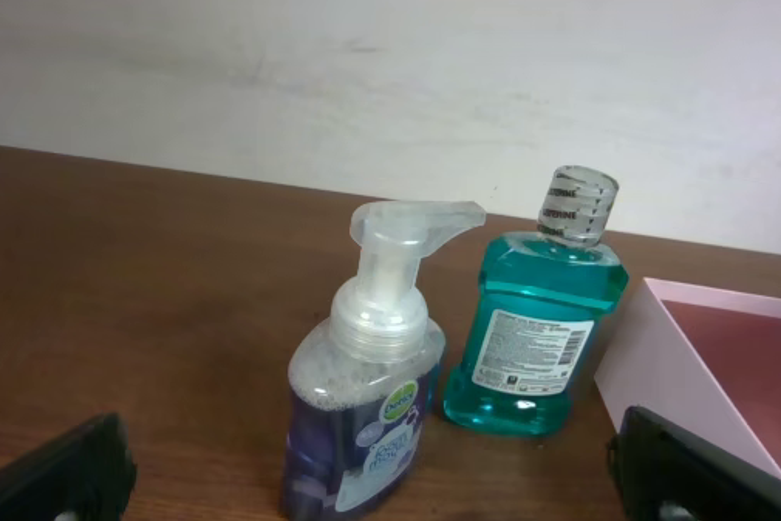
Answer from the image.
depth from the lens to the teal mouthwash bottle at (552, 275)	0.256m
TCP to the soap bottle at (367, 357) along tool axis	0.095m
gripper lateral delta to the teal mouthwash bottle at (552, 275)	Right 0.090m
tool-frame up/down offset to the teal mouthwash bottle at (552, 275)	Down 0.048m
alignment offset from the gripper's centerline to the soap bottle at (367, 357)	Left 0.003m and down 0.054m
